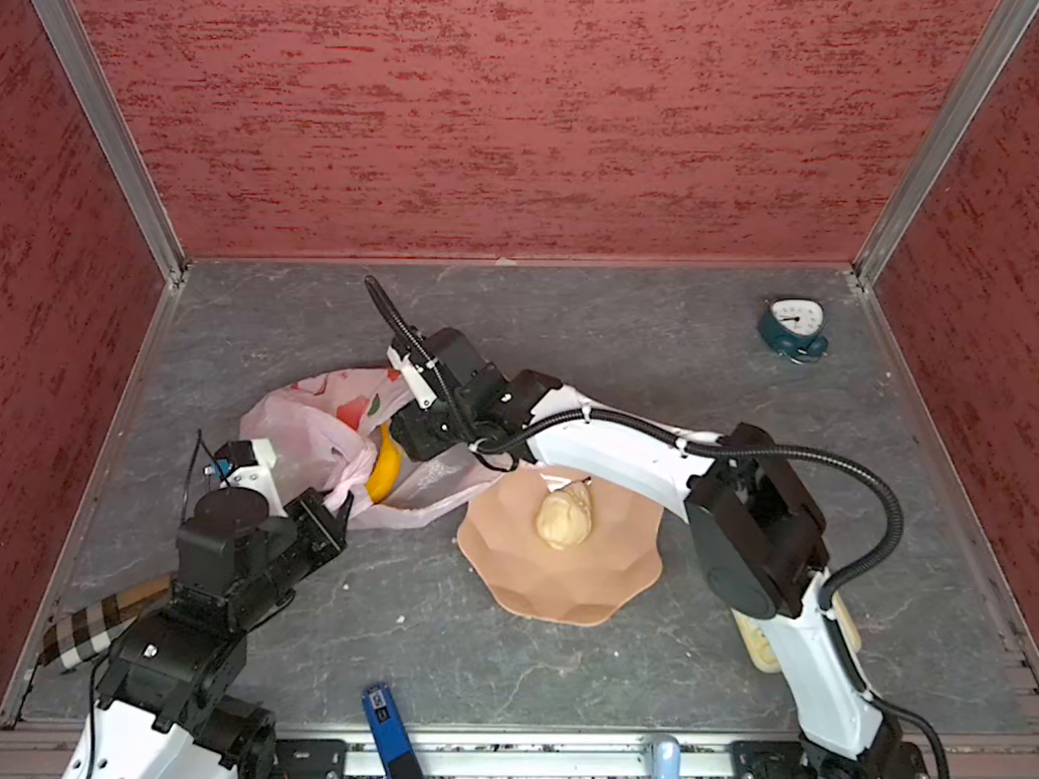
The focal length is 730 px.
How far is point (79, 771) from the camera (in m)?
0.486
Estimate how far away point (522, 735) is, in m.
0.808
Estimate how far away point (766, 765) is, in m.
0.760
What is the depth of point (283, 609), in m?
0.662
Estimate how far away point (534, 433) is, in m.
0.660
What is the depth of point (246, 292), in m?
1.201
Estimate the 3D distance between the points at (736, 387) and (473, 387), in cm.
52.0
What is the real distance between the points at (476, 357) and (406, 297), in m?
0.480
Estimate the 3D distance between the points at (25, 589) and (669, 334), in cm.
94.5
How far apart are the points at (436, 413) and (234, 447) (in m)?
0.221
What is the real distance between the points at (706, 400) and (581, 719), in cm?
48.3
